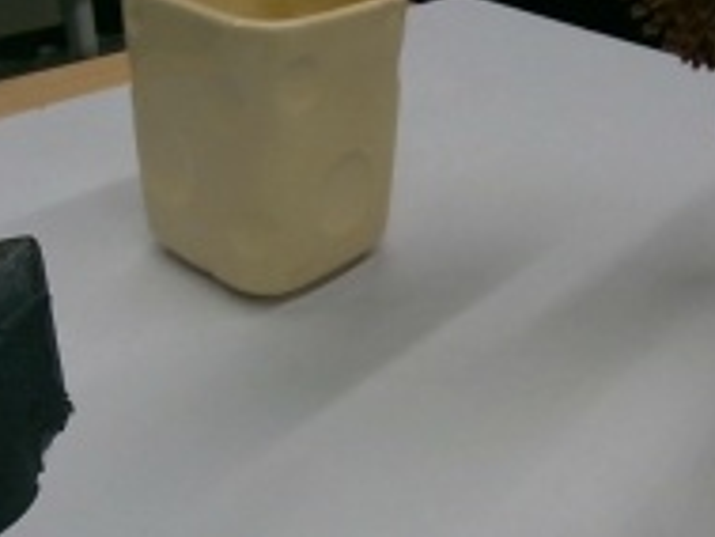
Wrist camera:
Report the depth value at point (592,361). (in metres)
~0.306 metres
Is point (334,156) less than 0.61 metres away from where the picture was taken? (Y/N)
Y
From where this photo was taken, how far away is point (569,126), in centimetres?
~49.6 centimetres
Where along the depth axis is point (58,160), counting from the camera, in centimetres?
~42.3 centimetres
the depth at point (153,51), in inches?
~11.5 inches
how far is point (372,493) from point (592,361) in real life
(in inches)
~4.3 inches
